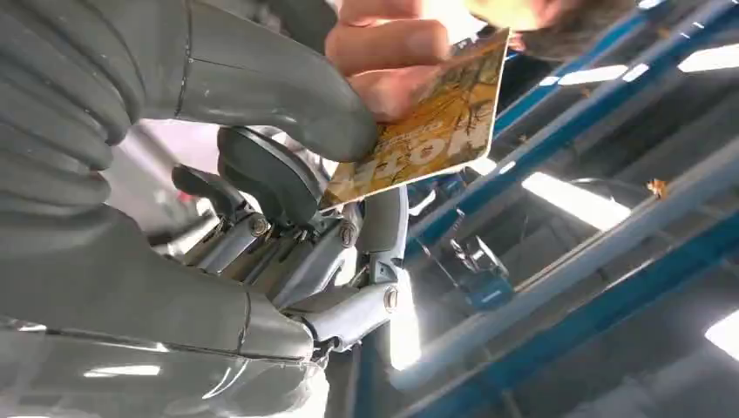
Of the spot at pixel (640, 161) and the spot at pixel (704, 30), the one sitting further away is the spot at pixel (704, 30).
In the depth comparison of the spot at pixel (603, 321) and the spot at pixel (505, 247), the closer one is the spot at pixel (603, 321).
The spot at pixel (560, 272) is at a depth of 227 centimetres.
The spot at pixel (640, 161) and the spot at pixel (505, 247) sit about 139 centimetres from each other.
The spot at pixel (455, 339) has a depth from the camera of 249 centimetres.
The distance between the lens and the spot at pixel (591, 286) is 234 centimetres.
The segment joining the spot at pixel (603, 321) and the spot at pixel (591, 286) has a length of 31 centimetres.
